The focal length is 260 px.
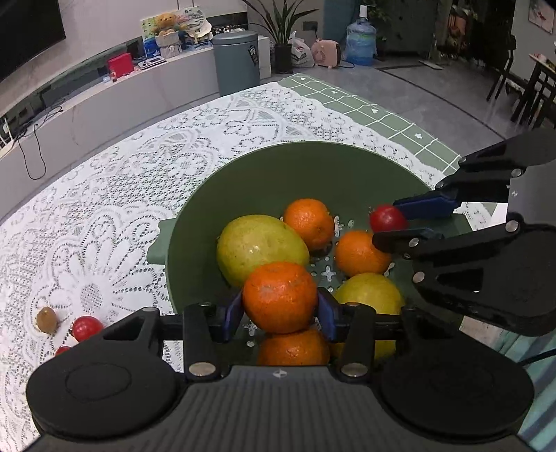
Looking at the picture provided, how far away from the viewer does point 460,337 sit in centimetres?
6.4

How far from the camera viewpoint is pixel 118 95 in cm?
104.5

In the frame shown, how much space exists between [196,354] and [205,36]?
5.766ft

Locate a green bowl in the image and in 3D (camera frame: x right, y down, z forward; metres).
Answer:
[195,222], at (-0.059, -0.007, 0.176)

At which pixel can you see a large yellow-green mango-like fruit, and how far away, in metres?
(261, 248), 0.174 metres

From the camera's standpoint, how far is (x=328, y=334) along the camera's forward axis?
10.5 centimetres

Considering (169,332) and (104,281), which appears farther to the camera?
(104,281)

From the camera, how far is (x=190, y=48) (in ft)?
4.024

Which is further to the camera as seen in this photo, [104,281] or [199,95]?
[199,95]

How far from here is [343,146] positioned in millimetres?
210

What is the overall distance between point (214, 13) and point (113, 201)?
5.568 ft

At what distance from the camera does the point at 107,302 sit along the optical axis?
20.9 centimetres

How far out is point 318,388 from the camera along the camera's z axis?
0.054m

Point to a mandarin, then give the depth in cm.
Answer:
[280,301], 12.9 cm

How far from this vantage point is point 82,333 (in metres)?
0.165

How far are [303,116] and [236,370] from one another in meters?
0.414

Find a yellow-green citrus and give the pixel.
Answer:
(370, 296)

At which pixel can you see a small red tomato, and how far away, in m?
(386, 217), 0.180 m

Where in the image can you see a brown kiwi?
(47,320)

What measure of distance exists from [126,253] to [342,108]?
41.5cm

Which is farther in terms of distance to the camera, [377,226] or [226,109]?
[226,109]

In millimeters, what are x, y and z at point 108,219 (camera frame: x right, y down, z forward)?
(-214, -16, 275)

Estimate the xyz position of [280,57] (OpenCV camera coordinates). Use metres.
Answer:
(0.012, -1.239, 1.536)
